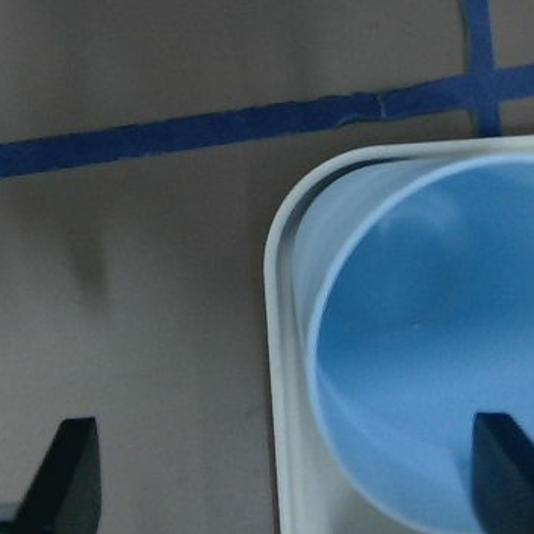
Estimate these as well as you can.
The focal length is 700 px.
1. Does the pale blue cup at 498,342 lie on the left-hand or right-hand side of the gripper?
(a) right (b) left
a
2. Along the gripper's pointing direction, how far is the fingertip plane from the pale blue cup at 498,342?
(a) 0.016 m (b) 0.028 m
b
